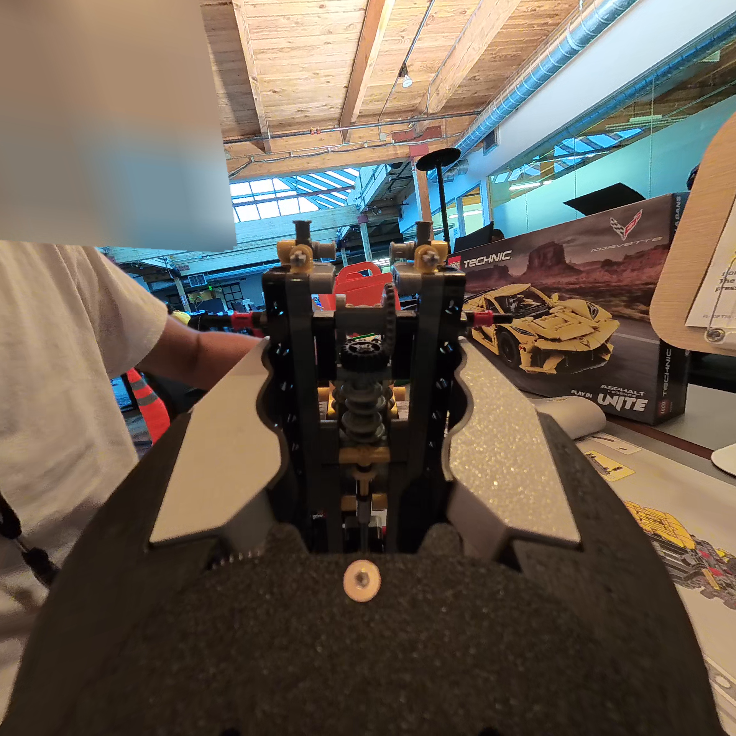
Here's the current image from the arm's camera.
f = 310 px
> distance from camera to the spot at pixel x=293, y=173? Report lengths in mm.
4902 millimeters.
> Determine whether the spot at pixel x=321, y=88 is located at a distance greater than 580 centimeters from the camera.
No.
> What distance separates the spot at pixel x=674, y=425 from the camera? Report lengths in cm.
37.6 centimeters.
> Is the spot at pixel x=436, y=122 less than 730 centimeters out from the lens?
Yes.
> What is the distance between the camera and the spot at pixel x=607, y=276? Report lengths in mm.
387 millimeters.
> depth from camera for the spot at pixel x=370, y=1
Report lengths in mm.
2813 millimeters.
